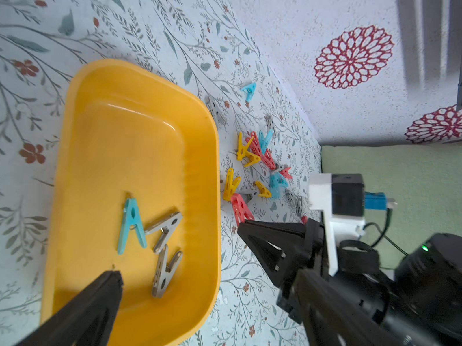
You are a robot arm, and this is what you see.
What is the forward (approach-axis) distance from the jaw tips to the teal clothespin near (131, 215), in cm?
It's 11.0 cm.
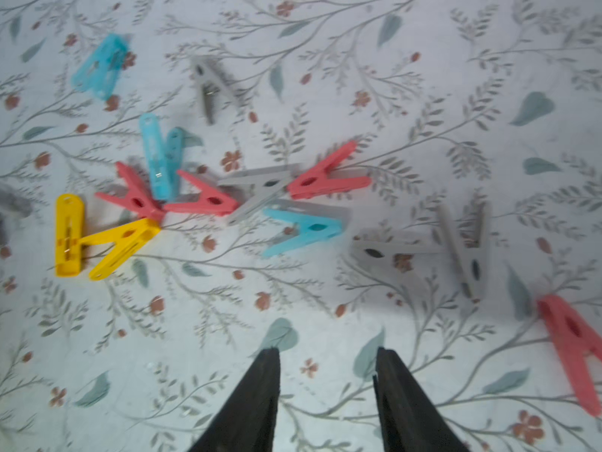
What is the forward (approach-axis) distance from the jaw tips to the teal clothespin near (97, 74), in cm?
It's 18.2 cm.
